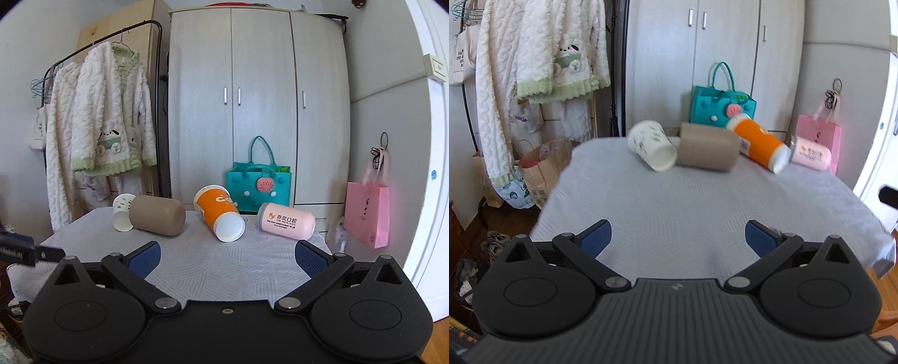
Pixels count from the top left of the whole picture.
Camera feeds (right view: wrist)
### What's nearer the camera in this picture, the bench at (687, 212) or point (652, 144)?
bench at (687, 212)

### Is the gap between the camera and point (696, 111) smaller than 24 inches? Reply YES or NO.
NO

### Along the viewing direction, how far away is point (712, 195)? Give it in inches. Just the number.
12.0

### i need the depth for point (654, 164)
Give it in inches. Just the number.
13.4

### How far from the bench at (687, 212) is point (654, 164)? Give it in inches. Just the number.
4.3

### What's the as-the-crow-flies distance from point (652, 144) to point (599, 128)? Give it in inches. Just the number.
38.3

